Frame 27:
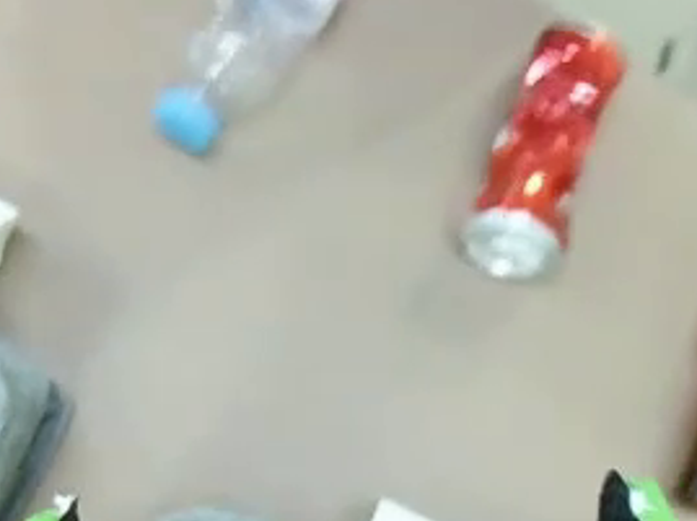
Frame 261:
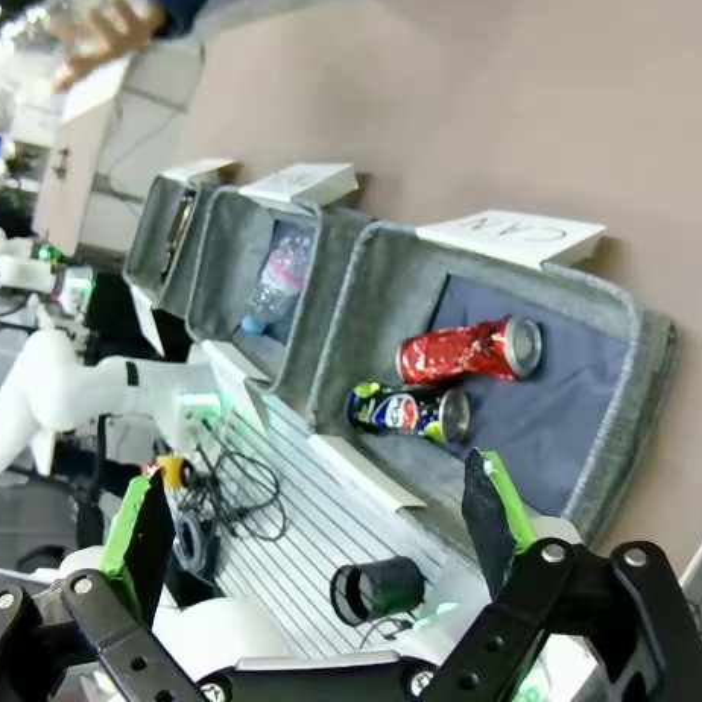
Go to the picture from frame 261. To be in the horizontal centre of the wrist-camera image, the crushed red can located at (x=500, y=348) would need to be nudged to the left.
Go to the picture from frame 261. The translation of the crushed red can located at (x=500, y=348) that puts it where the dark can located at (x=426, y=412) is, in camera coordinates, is 0.051 m to the left, 0.057 m down and 0.051 m forward.
